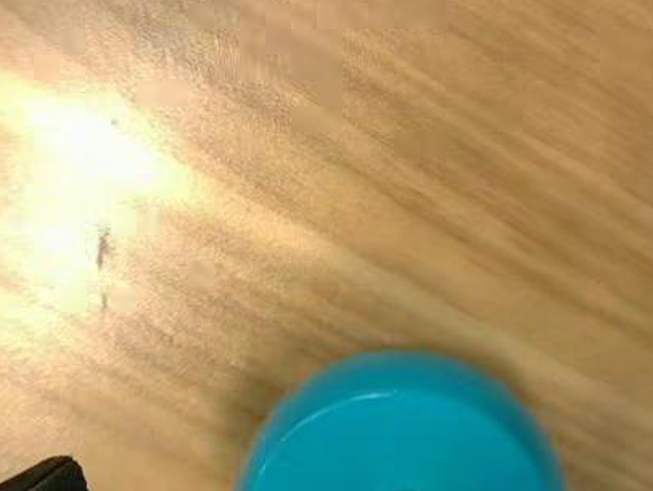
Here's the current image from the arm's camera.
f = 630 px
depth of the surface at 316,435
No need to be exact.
0.10 m
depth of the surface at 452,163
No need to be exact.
0.12 m
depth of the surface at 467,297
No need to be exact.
0.12 m
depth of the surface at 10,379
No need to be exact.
0.13 m
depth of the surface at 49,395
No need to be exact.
0.13 m
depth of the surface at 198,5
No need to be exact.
0.12 m
